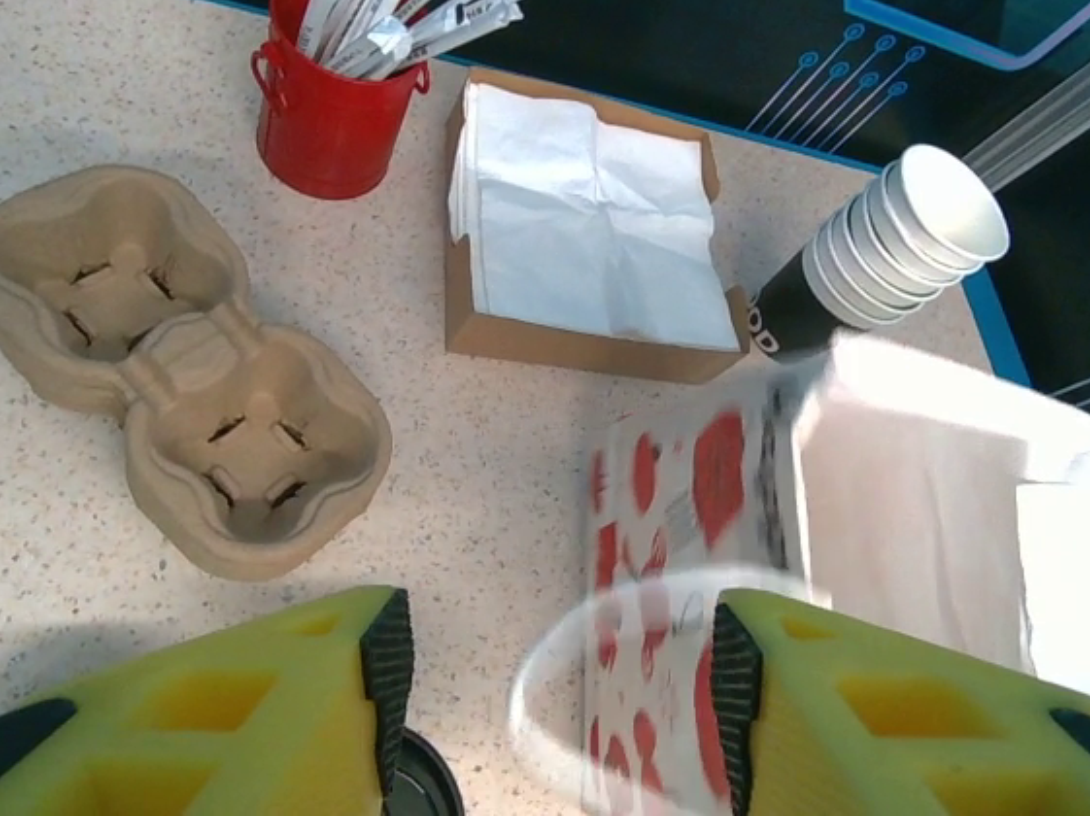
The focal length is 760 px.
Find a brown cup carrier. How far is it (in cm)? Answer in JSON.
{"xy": [109, 286], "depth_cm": 38.9}
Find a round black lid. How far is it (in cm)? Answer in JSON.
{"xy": [424, 787], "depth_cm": 28.2}
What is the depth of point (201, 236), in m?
0.382
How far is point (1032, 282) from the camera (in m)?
0.777
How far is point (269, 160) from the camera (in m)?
0.502
